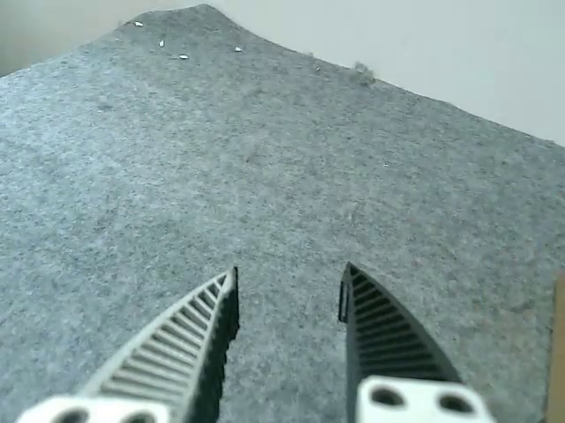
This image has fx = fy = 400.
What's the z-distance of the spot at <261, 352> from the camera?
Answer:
approx. 0.24 m
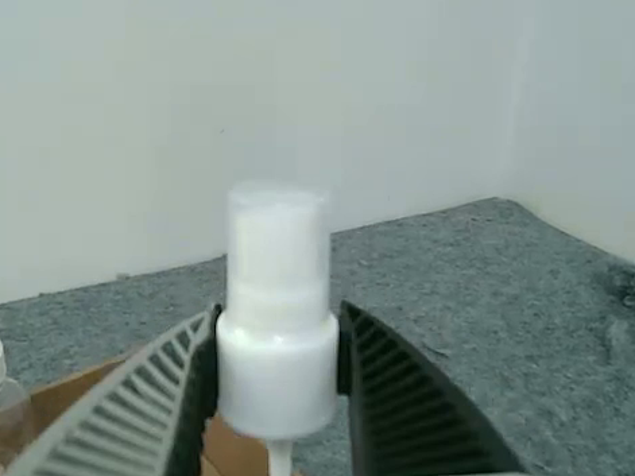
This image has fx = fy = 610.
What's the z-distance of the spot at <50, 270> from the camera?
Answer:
approx. 0.53 m
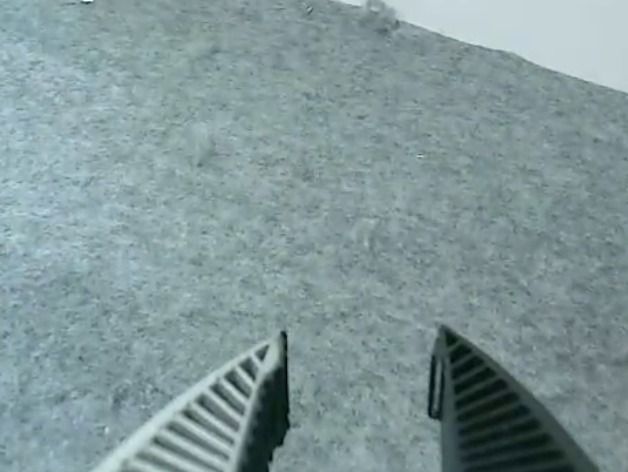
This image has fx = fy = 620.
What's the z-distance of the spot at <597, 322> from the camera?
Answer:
approx. 0.28 m
